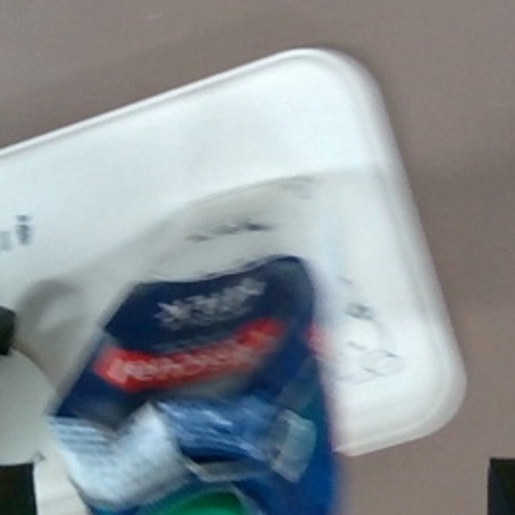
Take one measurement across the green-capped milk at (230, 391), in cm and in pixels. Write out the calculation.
Actual size ≈ 8.1 cm
Edges: (60, 404), (324, 384)
Size in pixels = √((324 - 60)² + (404 - 384)²) = 265 px
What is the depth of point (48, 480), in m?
0.44
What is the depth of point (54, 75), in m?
0.38
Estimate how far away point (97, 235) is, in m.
0.39
